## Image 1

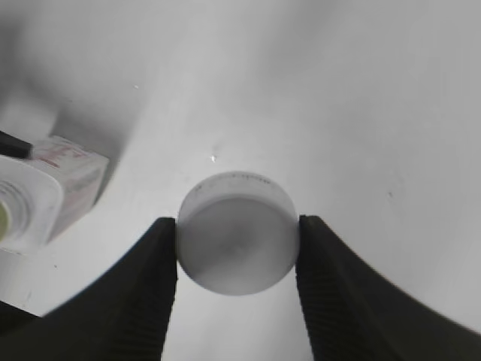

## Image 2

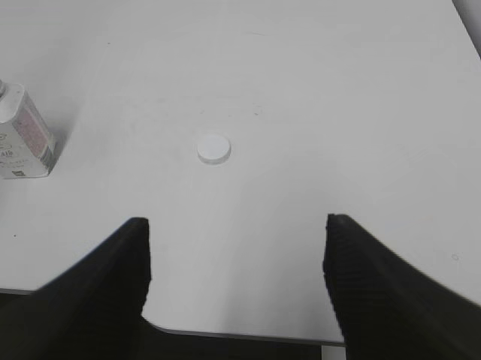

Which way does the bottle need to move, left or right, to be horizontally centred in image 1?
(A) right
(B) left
(A)
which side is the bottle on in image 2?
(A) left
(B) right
(A)
